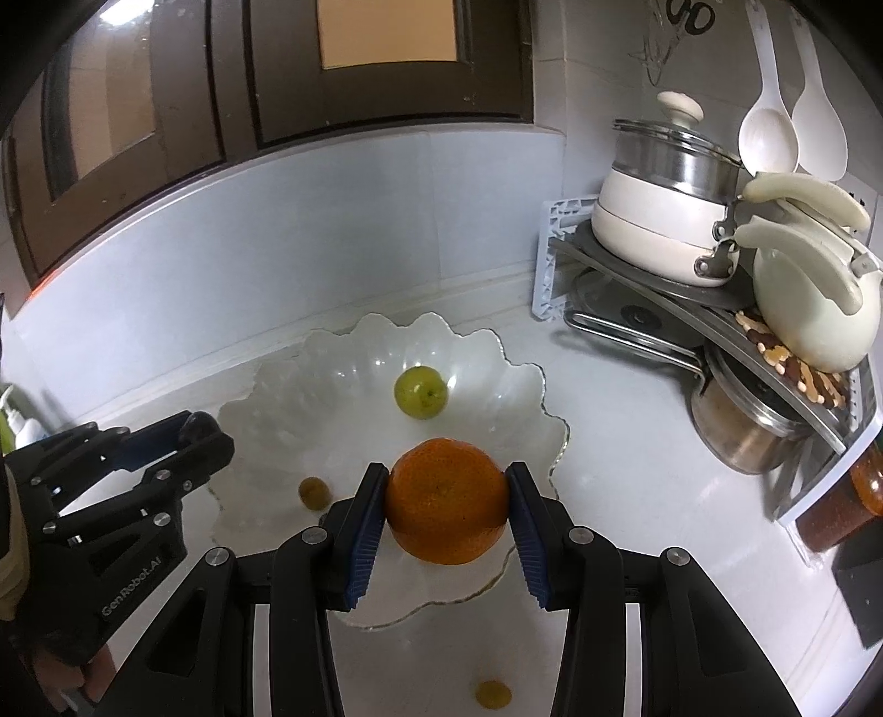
<question>Point to the green fruit.</question>
<answer>(421, 392)</answer>
<question>Find a small yellow fruit. Give the pixel, then the depth in m.</question>
<answer>(313, 491), 0.245m</answer>
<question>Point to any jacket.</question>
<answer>This photo doesn't show any jacket.</answer>
